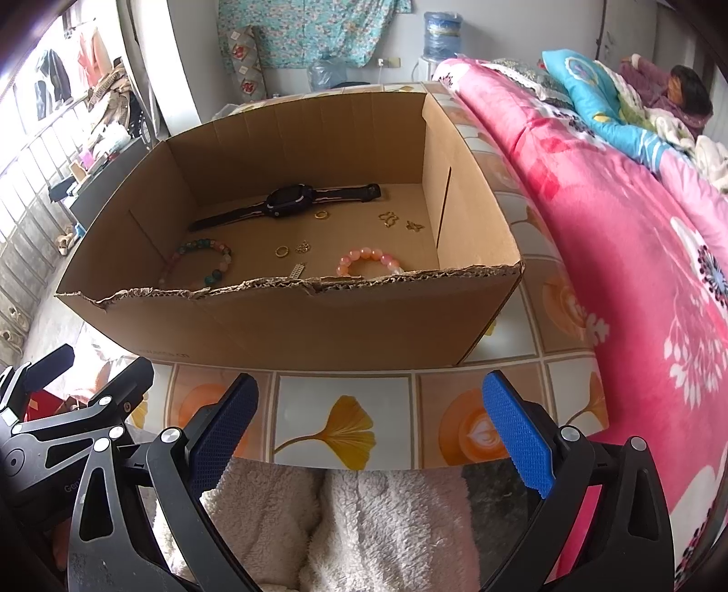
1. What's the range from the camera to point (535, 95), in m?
0.427 meters
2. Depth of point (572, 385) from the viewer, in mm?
165 millimeters
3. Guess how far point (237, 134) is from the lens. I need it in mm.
236 millimeters
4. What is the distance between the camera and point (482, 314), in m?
0.116 meters
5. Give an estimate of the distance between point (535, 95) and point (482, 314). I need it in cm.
65.0 centimeters
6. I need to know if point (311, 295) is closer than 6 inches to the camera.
yep
